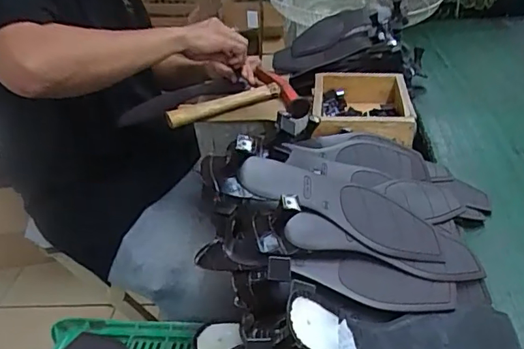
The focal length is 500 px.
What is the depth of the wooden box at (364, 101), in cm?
78.9
